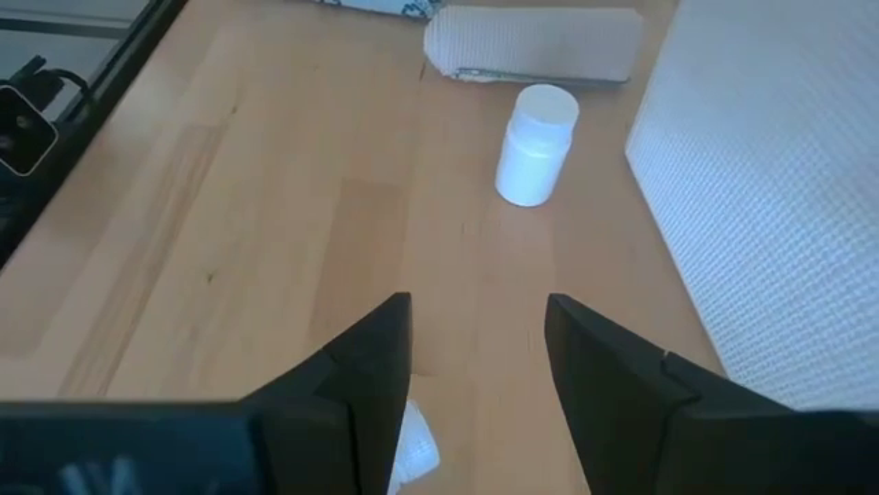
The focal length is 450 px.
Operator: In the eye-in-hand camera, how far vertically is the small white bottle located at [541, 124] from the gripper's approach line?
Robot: 3.3 centimeters up
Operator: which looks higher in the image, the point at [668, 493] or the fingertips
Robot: the fingertips
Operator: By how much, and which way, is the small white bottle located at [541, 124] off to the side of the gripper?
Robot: 4.5 centimeters to the right
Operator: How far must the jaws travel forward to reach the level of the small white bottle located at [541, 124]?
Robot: ~15.7 centimeters
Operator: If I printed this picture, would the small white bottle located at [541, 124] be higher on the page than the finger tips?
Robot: yes
